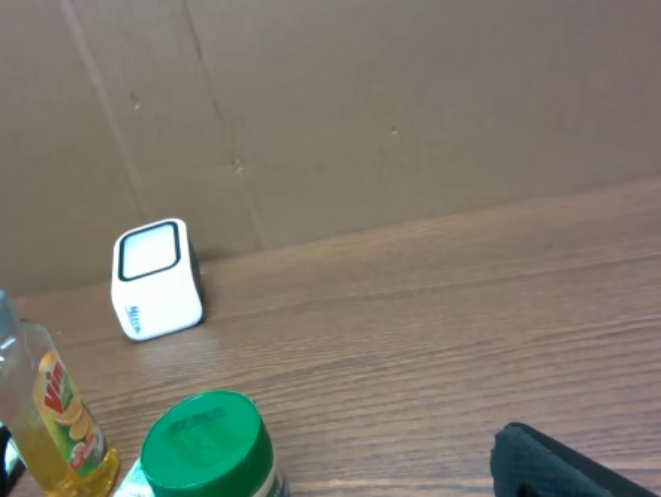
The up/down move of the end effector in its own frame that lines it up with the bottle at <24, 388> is 12.3 cm down.
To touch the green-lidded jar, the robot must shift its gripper 2.4 cm to the left, 11.2 cm down and 9.6 cm forward.
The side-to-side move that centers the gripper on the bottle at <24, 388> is 14.9 cm to the left.
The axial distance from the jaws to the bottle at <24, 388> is 17.0 cm.
